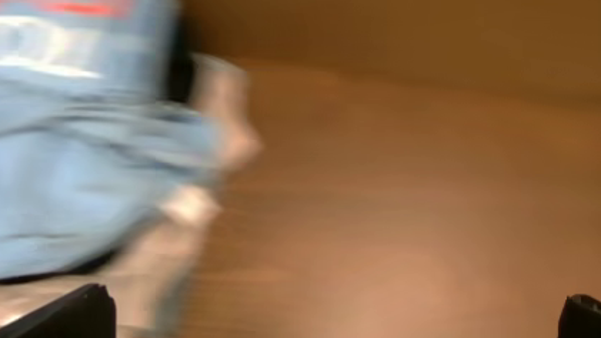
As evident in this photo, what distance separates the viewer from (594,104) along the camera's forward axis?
584 mm

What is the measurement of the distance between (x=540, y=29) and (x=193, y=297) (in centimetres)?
44.5

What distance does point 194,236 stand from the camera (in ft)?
1.51

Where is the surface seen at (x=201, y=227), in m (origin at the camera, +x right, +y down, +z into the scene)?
(-0.103, 0.061, 0.505)

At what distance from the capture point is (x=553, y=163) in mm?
558

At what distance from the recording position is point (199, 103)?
18.21 inches

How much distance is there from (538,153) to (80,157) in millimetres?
509

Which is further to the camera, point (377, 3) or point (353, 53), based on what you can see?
point (353, 53)

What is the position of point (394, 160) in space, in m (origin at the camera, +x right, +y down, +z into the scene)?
(0.113, -0.010, 0.547)

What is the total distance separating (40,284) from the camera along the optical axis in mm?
401

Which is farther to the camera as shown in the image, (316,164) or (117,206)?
(316,164)

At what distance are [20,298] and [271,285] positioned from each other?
218mm

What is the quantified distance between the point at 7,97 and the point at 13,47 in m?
0.04

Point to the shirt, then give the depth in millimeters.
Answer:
(17,123), 392 millimeters

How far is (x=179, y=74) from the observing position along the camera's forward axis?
458 mm

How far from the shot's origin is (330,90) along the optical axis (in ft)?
1.88

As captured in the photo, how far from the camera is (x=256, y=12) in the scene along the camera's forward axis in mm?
477

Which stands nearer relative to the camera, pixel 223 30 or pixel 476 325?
pixel 476 325
